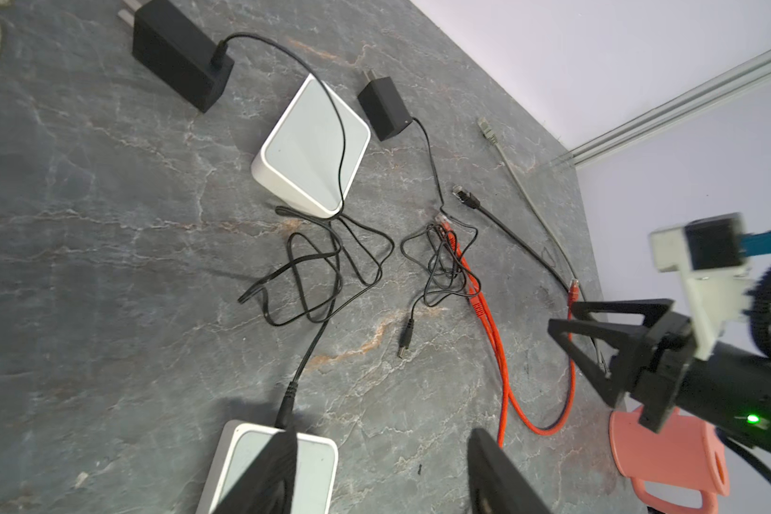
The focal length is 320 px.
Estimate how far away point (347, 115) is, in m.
0.284
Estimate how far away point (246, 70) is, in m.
0.256
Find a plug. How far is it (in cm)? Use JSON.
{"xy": [173, 47], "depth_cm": 18.9}
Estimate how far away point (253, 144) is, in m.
0.245
